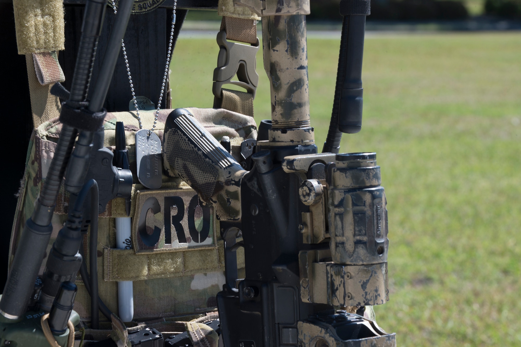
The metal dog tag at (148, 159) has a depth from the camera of 69.6 cm.
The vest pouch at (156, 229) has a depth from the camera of 70.1 cm.
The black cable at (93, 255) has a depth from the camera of 66.4 cm.
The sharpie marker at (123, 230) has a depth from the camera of 69.4 cm.
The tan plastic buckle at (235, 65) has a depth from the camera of 78.9 cm.
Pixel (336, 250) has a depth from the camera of 57.8 cm.
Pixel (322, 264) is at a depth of 58.8 cm.
